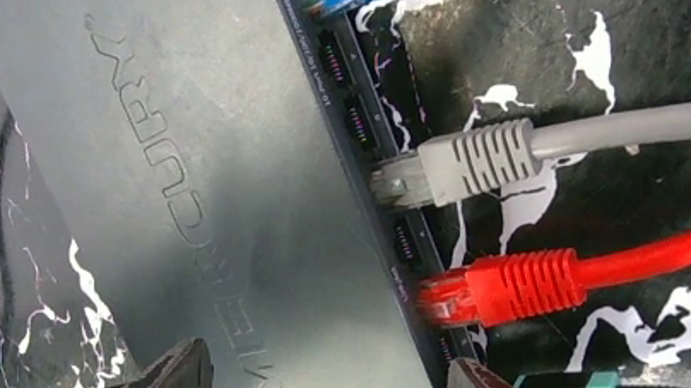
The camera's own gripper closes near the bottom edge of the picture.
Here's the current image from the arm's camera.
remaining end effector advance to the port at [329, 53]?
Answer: 0.046 m or so.
